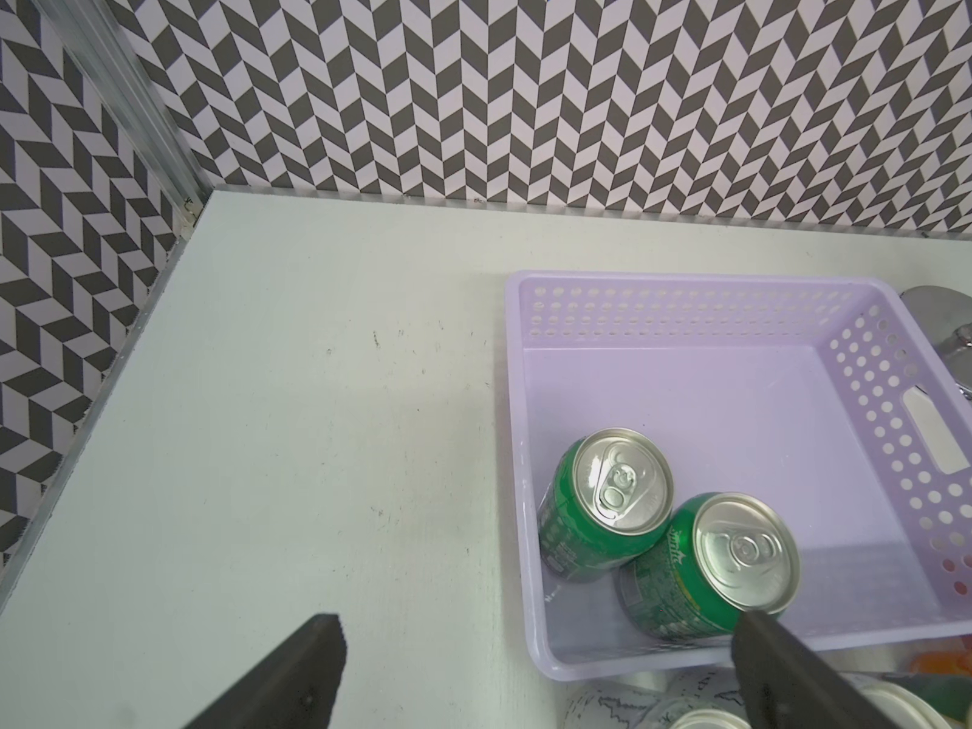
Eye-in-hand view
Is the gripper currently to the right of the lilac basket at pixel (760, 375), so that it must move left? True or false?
false
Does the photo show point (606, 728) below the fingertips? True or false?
true
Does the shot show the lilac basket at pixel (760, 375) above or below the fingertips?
above
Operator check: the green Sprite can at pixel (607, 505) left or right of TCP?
right
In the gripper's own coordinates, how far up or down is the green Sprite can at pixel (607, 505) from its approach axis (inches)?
2.1 in down
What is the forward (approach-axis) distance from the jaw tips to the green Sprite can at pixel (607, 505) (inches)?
approx. 3.7 in
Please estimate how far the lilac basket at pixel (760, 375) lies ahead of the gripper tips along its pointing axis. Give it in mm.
approx. 294 mm
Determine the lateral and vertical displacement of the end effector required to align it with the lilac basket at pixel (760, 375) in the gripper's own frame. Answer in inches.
9.3 in right / 3.1 in down
